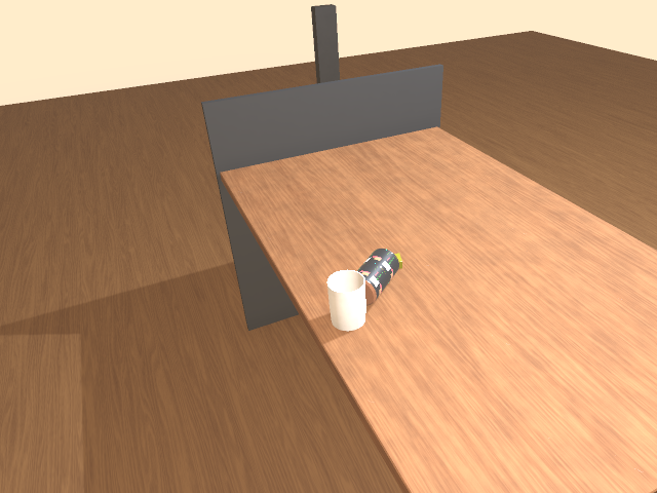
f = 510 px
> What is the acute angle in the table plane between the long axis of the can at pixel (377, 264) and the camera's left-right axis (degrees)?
60 deg.
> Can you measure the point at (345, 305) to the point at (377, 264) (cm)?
14 cm.
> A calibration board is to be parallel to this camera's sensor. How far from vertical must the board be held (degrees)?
33 deg.
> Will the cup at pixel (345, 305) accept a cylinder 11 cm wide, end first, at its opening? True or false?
False.
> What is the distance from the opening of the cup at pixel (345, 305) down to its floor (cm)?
9 cm.
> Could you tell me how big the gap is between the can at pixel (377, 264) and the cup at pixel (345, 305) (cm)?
1 cm.
